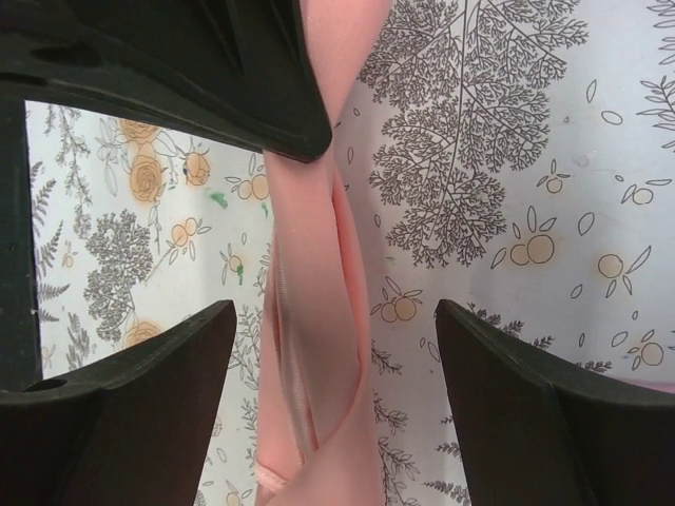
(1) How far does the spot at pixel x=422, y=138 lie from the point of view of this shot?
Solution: ~17.6 cm
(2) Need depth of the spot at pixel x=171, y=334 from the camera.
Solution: ~10.7 cm
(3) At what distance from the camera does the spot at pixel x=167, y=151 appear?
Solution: ~23.7 cm
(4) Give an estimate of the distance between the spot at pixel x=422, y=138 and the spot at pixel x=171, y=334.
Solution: ~12.7 cm
